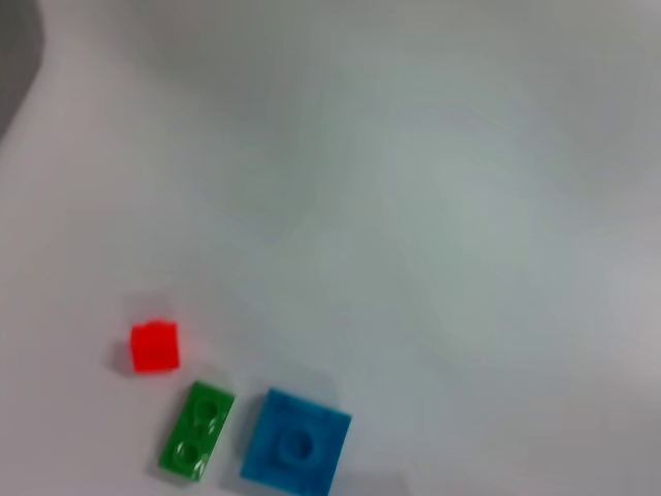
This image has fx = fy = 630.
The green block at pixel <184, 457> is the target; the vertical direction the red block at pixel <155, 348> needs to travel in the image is down.
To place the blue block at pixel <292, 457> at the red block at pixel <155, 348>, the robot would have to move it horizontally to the left in the image.
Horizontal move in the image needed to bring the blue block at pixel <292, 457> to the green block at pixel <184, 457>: left.
